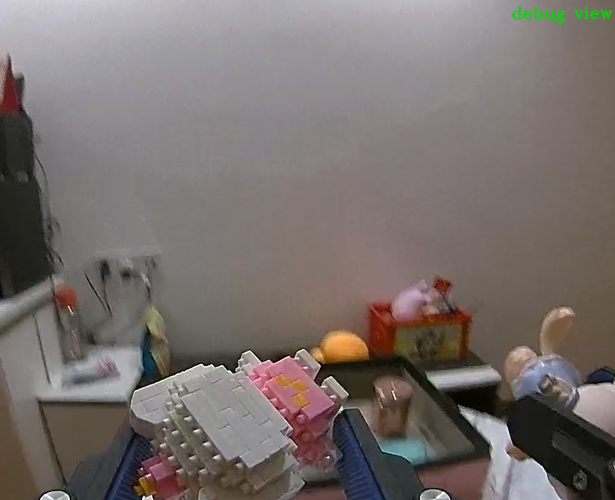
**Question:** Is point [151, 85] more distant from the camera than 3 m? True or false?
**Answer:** false

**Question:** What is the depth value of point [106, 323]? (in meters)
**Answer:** 1.36

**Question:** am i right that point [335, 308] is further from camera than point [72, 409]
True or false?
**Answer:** true

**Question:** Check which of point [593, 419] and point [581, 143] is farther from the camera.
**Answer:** point [581, 143]

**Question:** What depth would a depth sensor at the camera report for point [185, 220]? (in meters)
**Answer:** 1.38

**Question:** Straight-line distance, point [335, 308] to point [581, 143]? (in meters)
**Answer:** 1.40

